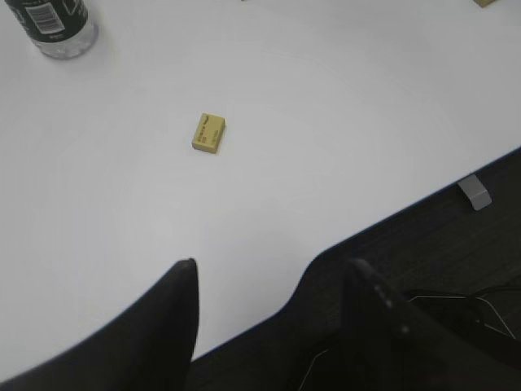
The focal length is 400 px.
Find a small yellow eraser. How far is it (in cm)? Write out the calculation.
Location: (210, 129)
Endpoints: (203, 150), (215, 116)
Size in pixels = √((215 − 203)² + (150 − 116)²) = 36 px
Actual size ≈ 3.3 cm
Depth = focal length × actual size / size in pixels = 400 × 3.3 / 36 = 36.7 cm
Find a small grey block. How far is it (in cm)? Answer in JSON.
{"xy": [473, 187], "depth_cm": 103.6}
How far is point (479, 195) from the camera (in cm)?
103.0
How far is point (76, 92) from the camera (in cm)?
37.8
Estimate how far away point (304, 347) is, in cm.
92.1
